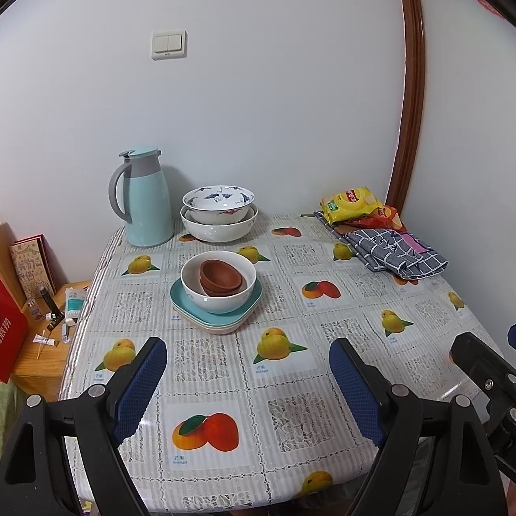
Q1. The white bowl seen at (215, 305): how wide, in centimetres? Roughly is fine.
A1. 12 centimetres

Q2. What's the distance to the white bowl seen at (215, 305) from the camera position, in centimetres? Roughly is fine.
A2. 35 centimetres

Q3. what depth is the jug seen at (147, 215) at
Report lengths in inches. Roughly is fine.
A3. 21 inches

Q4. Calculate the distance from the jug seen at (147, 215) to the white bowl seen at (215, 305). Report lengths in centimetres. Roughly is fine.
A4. 31 centimetres

